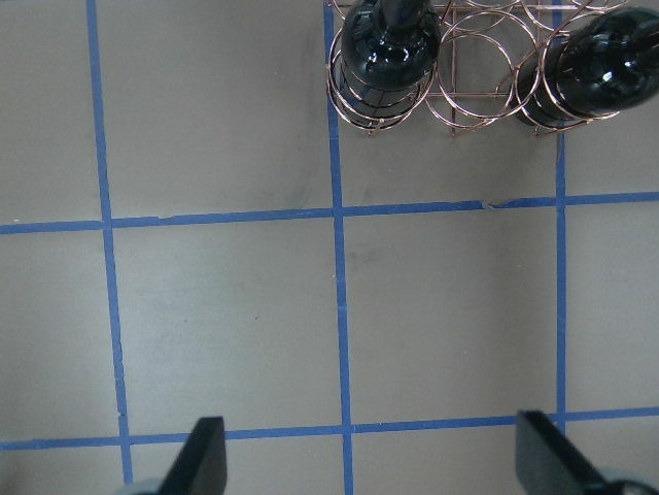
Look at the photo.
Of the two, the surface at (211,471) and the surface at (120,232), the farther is the surface at (120,232).
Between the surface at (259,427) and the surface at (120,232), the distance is 25.9 centimeters.
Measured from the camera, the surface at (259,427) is 52.5 centimeters away.
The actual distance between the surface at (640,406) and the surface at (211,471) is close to 56.2 centimeters.
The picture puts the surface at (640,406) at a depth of 52.9 centimeters.
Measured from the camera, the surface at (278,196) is 50.4 centimeters away.
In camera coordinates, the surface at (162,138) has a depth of 49.7 centimeters.
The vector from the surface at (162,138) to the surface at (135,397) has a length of 28.1 centimeters.
